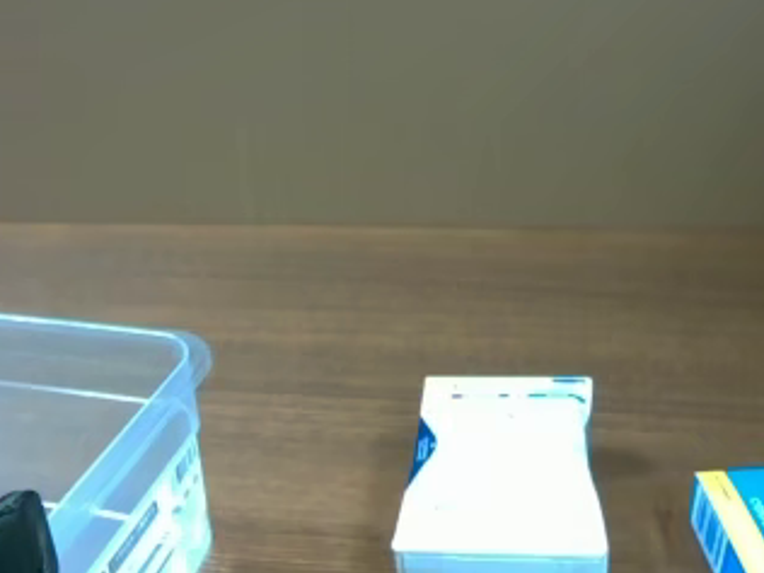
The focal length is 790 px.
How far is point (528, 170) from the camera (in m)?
0.614
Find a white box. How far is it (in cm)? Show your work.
Location: (501, 530)
Edges: (404, 495), (595, 495)
Size in the image = 595 - 404 = 191 px
Real size ≈ 7.5 cm
Distance from the camera = focal length · real size / size in the image = 790 · 7.5 / 191 = 31.0 cm
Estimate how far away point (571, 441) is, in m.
0.332
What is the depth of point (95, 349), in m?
0.312
